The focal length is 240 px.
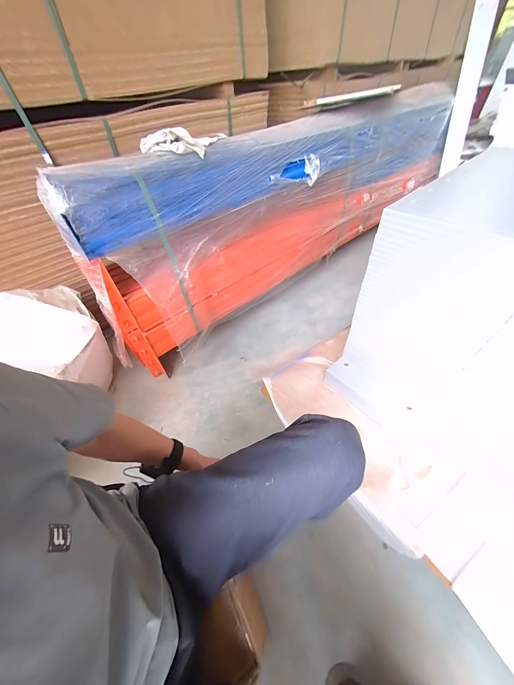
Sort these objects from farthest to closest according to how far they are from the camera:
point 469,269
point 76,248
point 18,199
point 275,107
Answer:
point 275,107 > point 18,199 > point 76,248 > point 469,269

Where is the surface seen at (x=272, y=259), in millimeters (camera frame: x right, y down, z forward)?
(69, -369, 1074)

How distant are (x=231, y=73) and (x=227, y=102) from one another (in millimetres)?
89

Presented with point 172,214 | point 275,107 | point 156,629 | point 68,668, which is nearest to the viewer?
point 68,668

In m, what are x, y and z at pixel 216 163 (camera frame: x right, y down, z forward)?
(-0.121, -0.534, 0.727)

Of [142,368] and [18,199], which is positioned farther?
[142,368]

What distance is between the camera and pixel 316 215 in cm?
111.2

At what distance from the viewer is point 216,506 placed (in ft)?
1.135

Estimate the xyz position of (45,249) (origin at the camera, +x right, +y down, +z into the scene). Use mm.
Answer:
(-796, -349, 912)

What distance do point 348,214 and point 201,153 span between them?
85.8cm

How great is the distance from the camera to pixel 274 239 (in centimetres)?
102.1

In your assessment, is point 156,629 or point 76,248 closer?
point 156,629

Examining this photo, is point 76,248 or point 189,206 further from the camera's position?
point 189,206

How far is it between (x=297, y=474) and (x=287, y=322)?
96.7cm

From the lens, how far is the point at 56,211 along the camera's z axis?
1.808 ft

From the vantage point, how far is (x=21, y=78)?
65.5cm

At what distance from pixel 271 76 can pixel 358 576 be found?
2.016m

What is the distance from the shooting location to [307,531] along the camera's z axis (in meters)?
0.694

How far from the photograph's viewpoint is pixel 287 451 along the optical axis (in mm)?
361

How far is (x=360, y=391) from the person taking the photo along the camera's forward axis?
754mm

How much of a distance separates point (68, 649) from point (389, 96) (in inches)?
68.44

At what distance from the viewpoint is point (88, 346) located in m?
0.845

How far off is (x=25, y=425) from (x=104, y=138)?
42.59 inches
